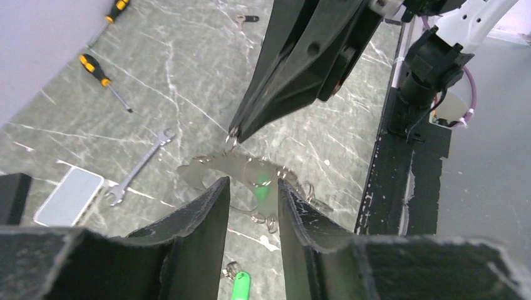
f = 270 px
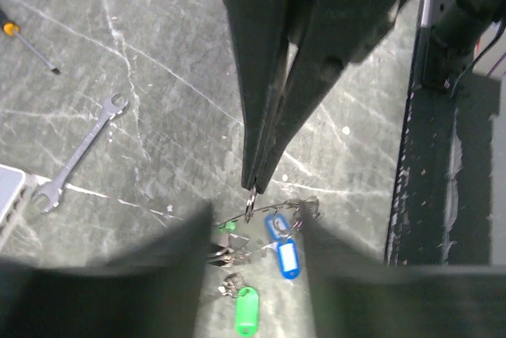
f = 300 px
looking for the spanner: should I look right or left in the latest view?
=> Left
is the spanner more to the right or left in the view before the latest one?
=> Left
